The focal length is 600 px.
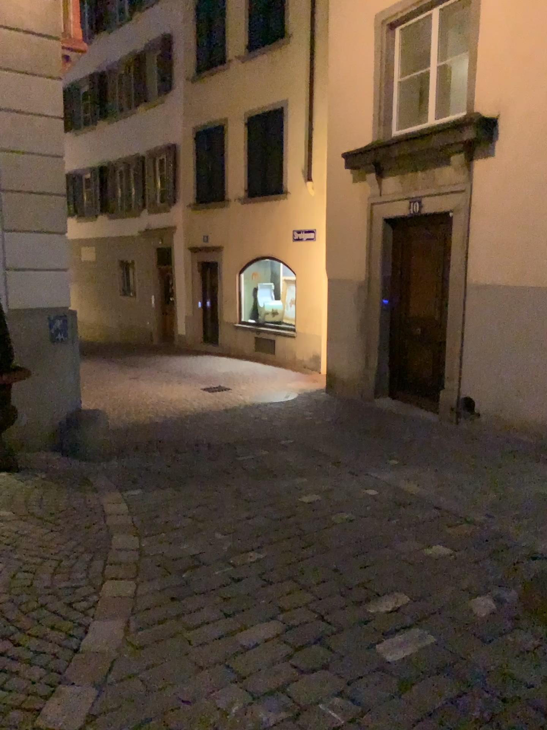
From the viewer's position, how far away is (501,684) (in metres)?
2.15

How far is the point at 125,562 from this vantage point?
10.4ft

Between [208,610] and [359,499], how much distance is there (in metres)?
1.75

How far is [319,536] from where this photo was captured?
140 inches

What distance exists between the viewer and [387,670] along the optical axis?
223cm

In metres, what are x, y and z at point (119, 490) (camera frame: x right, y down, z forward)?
(-1.10, 0.96, 4.37)

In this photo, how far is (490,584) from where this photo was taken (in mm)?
2928

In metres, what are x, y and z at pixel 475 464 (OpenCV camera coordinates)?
(1.66, 0.88, 4.95)

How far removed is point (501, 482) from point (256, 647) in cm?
279

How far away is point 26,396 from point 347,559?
2.92m

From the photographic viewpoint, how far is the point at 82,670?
2.22m

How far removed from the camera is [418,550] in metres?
3.33

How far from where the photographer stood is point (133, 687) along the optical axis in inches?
84.3

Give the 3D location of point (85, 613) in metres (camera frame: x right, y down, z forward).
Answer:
(-0.81, 1.11, 2.62)

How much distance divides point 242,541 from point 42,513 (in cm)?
130

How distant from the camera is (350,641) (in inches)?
95.2
